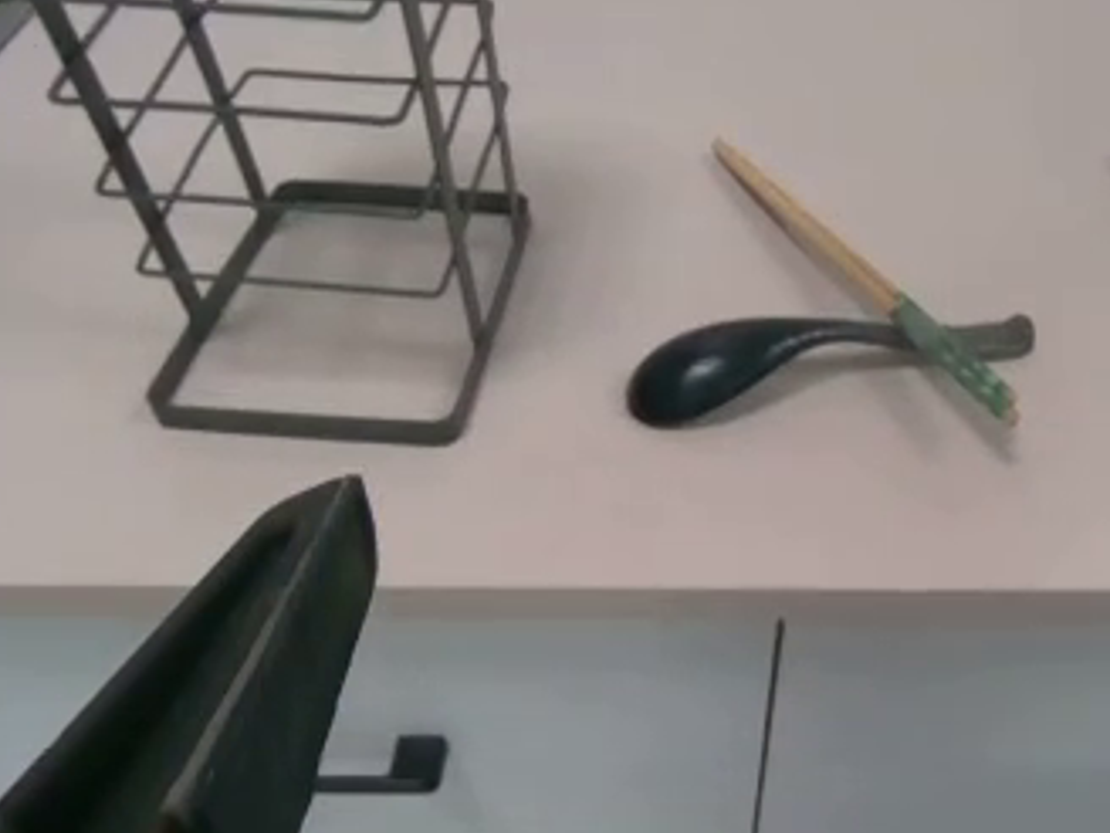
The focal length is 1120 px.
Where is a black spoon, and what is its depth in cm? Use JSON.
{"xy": [722, 357], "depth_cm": 39.5}
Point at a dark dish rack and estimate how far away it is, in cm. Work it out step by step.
Location: (292, 201)
Opposite edges: (96, 189), (516, 189)
Apparent size = 516 - 96 = 420 px
Real size ≈ 18.9 cm
Depth = focal length × real size / apparent size = 1120 × 18.9 / 420 = 50.4 cm
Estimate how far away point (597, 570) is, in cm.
35.9
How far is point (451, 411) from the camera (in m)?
0.398
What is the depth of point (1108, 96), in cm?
59.3
